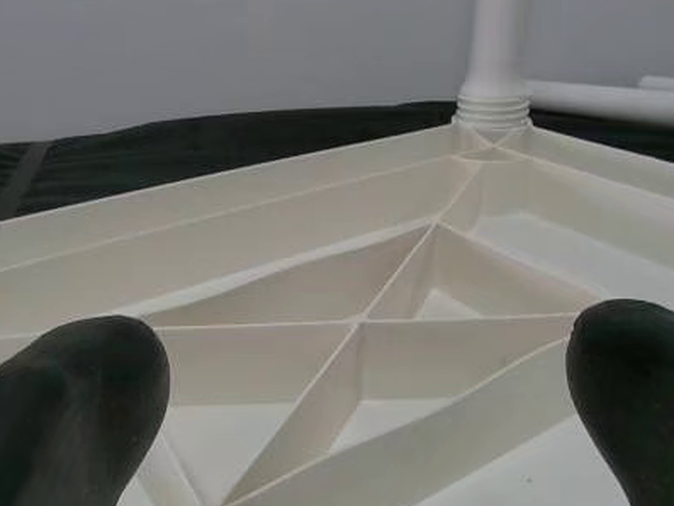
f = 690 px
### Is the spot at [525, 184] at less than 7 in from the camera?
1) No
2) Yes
1)

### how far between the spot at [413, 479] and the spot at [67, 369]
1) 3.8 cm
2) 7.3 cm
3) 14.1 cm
3)

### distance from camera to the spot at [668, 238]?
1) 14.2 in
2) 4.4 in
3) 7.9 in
1)

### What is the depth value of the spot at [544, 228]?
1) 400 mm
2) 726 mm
1)

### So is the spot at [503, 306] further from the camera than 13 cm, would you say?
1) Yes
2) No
1)

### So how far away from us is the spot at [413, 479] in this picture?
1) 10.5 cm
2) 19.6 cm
2)

